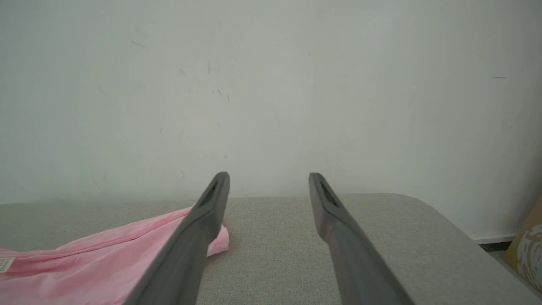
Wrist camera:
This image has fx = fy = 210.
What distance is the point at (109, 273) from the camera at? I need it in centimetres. The depth is 24.3cm.
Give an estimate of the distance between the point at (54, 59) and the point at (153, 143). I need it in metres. 0.278m
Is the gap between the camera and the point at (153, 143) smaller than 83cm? yes
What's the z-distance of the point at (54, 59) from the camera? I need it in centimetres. 44.9cm, roughly.
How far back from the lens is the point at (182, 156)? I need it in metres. Looks like 0.544m.
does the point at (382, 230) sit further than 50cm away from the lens no
